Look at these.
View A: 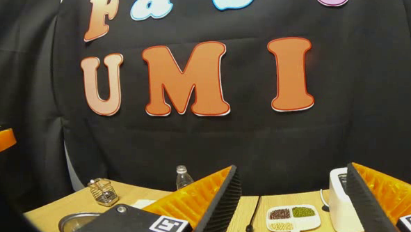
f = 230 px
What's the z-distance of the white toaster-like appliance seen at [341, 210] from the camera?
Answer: Roughly 41.9 centimetres.
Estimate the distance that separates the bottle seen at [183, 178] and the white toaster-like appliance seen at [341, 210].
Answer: Roughly 45.8 centimetres.
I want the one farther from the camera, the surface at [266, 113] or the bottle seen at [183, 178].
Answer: The surface at [266, 113].
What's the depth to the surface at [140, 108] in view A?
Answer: Roughly 97.4 centimetres.
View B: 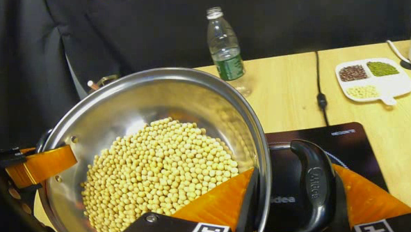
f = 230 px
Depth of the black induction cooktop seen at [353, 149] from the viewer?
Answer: Roughly 26.2 centimetres.
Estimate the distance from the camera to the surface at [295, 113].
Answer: Roughly 41.4 centimetres.
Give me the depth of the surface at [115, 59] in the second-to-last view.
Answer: Roughly 98.2 centimetres.
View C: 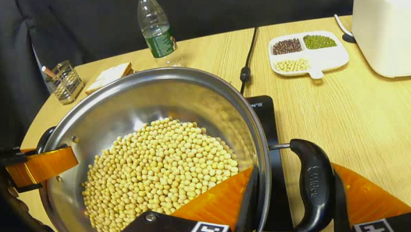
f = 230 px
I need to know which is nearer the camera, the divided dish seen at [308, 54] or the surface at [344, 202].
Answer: The surface at [344, 202].
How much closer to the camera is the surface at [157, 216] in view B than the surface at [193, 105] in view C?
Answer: 17.4 centimetres.
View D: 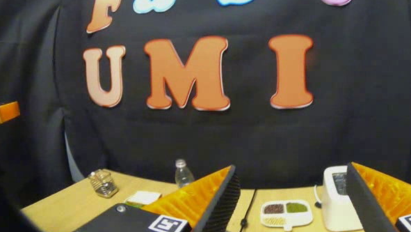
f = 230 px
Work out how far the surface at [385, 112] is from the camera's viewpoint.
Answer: Roughly 69.7 centimetres.
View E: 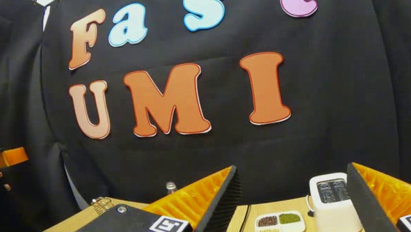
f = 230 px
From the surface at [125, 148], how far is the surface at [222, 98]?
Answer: Roughly 56.4 centimetres.
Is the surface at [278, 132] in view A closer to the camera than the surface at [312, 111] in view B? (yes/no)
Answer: No.
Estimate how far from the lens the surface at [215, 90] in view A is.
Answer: Roughly 85.8 centimetres.
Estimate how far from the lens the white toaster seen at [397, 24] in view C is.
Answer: Roughly 20.2 centimetres.
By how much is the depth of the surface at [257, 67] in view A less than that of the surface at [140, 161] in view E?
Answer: 22.3 centimetres.
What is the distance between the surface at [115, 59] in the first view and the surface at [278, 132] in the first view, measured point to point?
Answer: Roughly 81.7 centimetres.
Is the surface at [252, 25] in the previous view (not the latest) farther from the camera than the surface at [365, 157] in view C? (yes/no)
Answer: Yes.
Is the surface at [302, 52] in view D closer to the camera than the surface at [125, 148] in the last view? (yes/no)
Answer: Yes.
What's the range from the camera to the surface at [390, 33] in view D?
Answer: Roughly 61.8 centimetres.
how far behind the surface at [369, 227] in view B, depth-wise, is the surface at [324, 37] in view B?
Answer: Roughly 52.2 centimetres.
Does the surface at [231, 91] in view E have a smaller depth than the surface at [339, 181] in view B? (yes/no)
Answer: No.
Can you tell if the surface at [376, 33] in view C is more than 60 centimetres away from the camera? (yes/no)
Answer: No.
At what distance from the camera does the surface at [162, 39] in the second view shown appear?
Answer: Roughly 77.4 centimetres.
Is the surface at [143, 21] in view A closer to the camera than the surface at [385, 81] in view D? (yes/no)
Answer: No.
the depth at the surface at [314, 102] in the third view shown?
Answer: Roughly 32.7 centimetres.
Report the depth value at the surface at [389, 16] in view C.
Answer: Roughly 20.3 centimetres.
